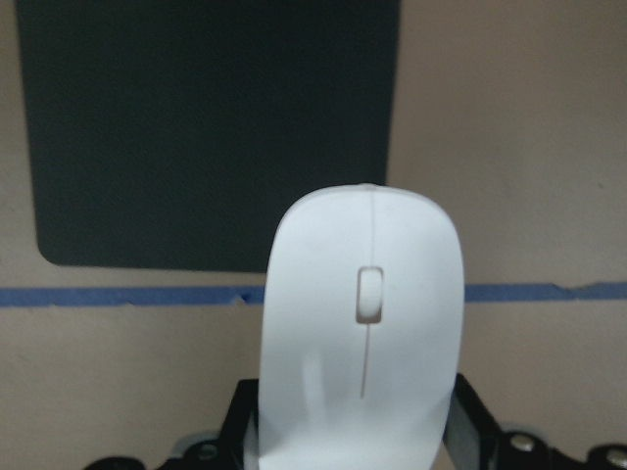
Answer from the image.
How far is it from the spot at pixel <350, 97> over to the spot at pixel <537, 189>?
A. 10.3 cm
B. 16.5 cm
A

The spot at pixel <612, 410> vs the spot at pixel <537, 189>, which is nearer the lens?
A. the spot at pixel <537, 189>
B. the spot at pixel <612, 410>
A

Give me the range from the camera to the spot at pixel <510, 86>.
A. 20.9 cm
B. 7.3 cm
C. 12.4 cm
A

The spot at pixel <602, 323> vs the spot at pixel <502, 50>: is the first one farther from the camera?
A. Yes
B. No
A

Determine whether the spot at pixel <403, 139> is positioned at a distance of less than 9 cm from the camera.
A. No
B. Yes
A

